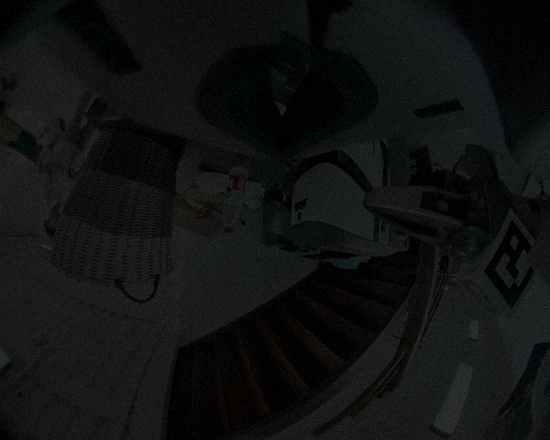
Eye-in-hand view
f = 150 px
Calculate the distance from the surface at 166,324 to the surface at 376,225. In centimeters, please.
249.7 cm.

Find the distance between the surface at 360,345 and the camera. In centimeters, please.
77.1 cm.

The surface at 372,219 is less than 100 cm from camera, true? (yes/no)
Yes.

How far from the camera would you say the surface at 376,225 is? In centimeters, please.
60.2 cm.

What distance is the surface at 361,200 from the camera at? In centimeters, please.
60.1 cm.

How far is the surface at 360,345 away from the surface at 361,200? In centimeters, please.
102.9 cm.

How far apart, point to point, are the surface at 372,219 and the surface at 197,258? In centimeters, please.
174.8 cm.

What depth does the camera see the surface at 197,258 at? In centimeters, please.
160.9 cm.

